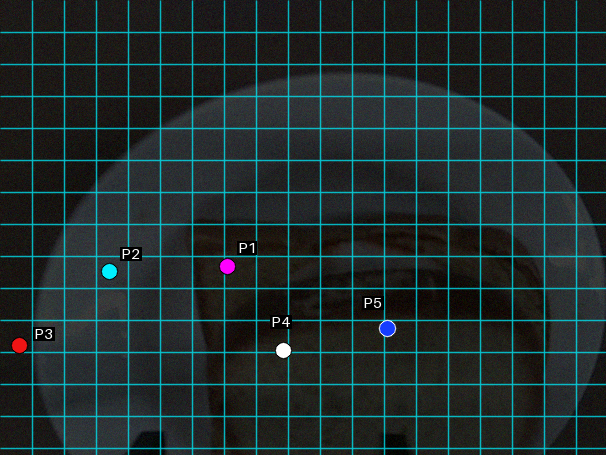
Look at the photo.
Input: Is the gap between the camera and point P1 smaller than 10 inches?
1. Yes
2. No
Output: 1.
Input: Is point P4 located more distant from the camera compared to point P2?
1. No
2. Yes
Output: 1.
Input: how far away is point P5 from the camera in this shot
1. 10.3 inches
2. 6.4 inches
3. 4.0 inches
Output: 2.
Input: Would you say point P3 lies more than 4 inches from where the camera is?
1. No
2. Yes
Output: 2.
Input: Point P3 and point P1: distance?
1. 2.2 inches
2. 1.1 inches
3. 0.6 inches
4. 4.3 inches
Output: 4.
